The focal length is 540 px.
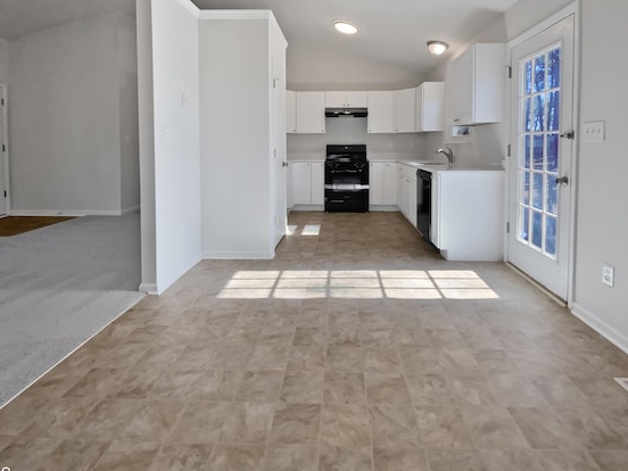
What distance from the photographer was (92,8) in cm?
721

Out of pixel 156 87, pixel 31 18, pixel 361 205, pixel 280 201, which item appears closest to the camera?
pixel 156 87

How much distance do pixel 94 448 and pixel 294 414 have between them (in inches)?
27.0

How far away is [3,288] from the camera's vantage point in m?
3.93

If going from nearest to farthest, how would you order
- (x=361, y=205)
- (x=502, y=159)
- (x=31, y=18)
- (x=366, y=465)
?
(x=366, y=465), (x=502, y=159), (x=31, y=18), (x=361, y=205)

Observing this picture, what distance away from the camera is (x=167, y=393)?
225 centimetres

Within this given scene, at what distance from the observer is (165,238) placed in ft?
13.0

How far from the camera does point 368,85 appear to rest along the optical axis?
875 cm

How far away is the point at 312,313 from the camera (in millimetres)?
3323

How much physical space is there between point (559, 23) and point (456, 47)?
292cm

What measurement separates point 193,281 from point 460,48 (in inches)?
162

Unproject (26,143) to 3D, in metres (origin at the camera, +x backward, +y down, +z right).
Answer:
(-7.83, -1.30, -4.07)

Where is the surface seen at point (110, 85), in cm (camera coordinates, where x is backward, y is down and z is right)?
(-773, -211, -286)

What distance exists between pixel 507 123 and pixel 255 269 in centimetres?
243

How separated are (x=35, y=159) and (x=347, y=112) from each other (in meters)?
4.63

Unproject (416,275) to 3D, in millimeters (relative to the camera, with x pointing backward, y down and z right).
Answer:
(-4266, 318, 813)

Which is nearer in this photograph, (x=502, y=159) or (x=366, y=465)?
(x=366, y=465)

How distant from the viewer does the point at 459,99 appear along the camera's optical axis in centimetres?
498

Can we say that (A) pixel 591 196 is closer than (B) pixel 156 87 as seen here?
Yes

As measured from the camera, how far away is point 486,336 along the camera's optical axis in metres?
2.88

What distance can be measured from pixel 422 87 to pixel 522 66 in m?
3.43

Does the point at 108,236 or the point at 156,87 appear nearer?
the point at 156,87

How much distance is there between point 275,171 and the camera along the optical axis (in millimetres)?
5326
